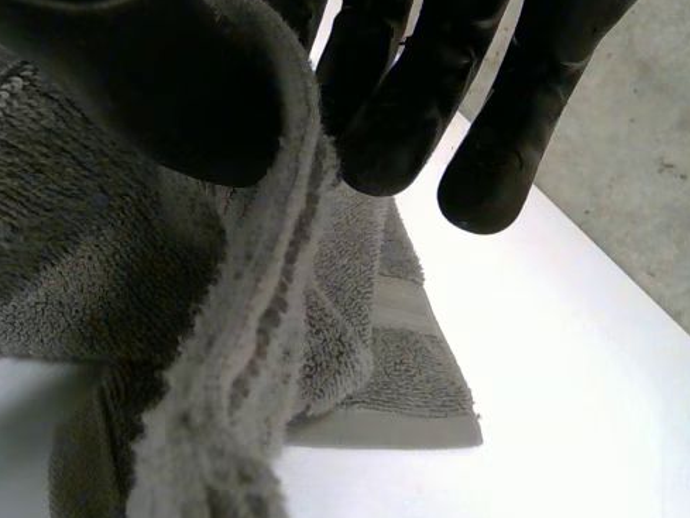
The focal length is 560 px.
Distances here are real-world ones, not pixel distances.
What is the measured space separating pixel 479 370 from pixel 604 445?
111 mm

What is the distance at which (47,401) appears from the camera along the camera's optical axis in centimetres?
18.2

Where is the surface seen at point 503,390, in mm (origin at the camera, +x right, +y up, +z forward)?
(96, -80, 349)

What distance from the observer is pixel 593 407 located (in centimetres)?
40.3

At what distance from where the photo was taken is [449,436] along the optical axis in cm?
29.4

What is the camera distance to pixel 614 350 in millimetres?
488

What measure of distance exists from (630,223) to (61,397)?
0.608 meters

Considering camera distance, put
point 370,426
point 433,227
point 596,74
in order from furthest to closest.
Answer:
point 596,74
point 433,227
point 370,426

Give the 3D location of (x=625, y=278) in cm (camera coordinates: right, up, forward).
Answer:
(30.9, -2.1, 63.5)

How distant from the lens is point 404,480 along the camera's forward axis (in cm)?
25.8

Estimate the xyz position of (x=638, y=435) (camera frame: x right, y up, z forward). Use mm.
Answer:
(211, -127, 419)

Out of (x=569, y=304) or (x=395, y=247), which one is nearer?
(x=395, y=247)

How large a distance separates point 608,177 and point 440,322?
0.372 m

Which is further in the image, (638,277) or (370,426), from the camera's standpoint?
(638,277)

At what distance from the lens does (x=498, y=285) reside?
0.434 metres

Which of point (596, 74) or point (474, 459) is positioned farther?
point (596, 74)

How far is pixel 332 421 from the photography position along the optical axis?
0.254m

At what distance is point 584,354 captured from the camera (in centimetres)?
44.7

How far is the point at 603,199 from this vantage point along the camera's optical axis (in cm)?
62.9

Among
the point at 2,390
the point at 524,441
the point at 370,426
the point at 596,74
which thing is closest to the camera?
the point at 2,390

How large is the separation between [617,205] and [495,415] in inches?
15.46

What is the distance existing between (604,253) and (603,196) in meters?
0.066
